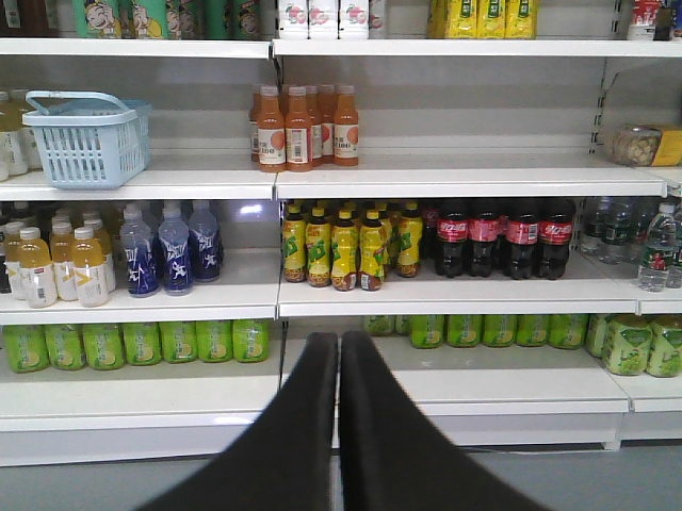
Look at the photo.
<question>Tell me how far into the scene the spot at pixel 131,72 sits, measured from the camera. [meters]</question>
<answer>1.40 m.</answer>
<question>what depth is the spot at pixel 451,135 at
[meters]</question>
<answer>1.49 m.</answer>
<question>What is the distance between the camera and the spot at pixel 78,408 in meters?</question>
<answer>1.30 m.</answer>
